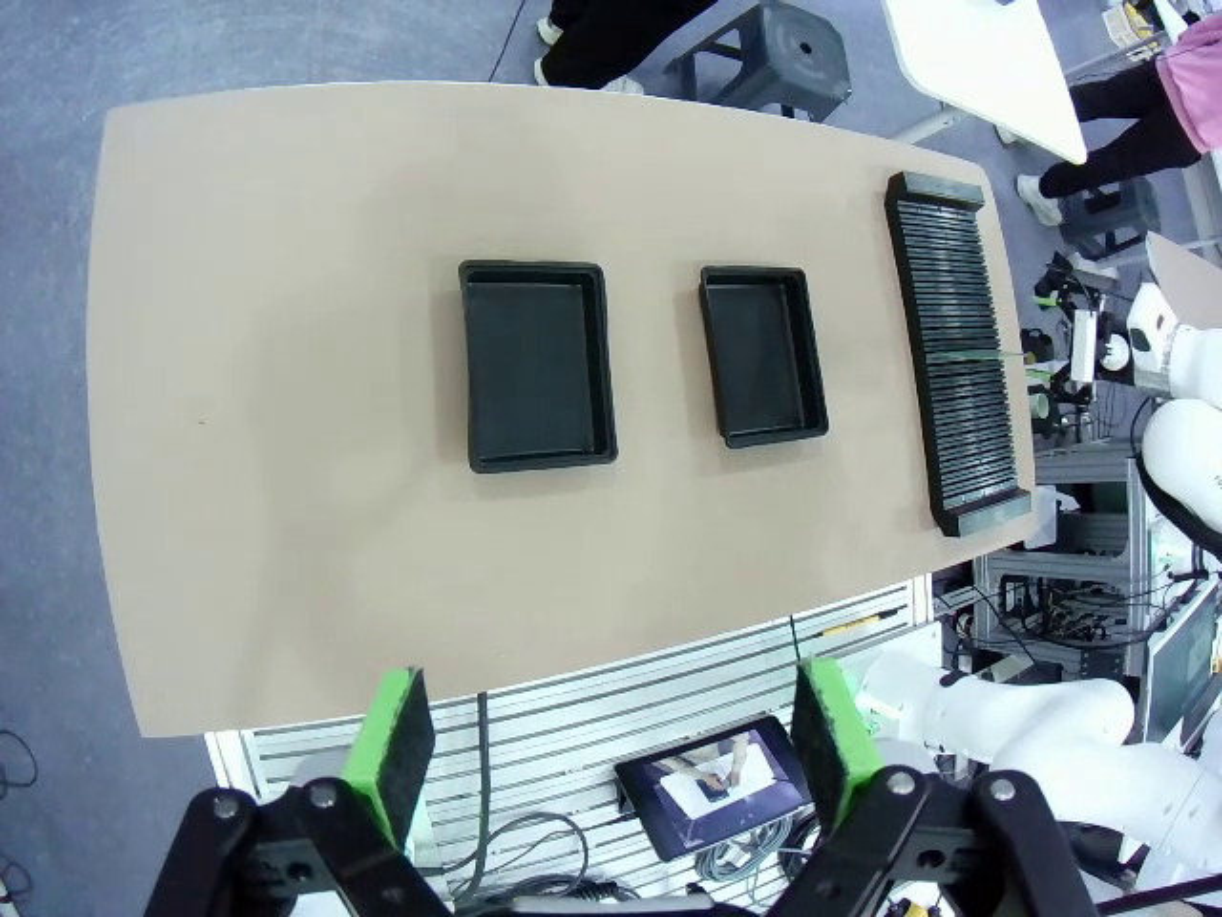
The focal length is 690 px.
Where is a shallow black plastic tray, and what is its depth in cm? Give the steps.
Location: (537, 316)
Edge pixels: (468, 368), (607, 361)
Apparent size = √((607 - 468)² + (368 - 361)²) = 139 px
True size ≈ 13.0 cm
Distance from the camera = focal length · true size / apparent size = 690 · 13.0 / 139 = 64.5 cm
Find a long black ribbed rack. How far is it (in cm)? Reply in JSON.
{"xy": [978, 495], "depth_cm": 85.2}
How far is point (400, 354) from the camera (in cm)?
59.2
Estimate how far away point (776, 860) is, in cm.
90.7
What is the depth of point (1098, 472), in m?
1.604
